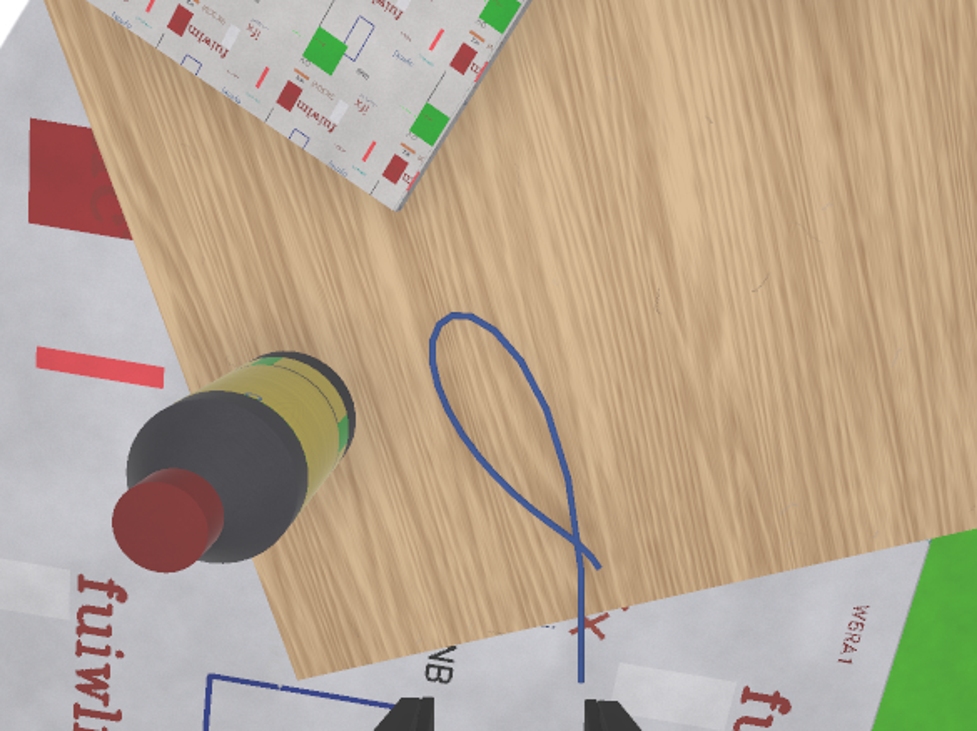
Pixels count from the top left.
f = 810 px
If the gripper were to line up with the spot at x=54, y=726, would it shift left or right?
left
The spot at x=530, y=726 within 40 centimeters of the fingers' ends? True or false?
True
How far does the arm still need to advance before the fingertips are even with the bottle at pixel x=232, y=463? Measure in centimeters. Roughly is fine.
13
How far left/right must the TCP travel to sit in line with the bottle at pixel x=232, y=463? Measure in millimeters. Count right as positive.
-92
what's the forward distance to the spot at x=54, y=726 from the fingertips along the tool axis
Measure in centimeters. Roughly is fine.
24
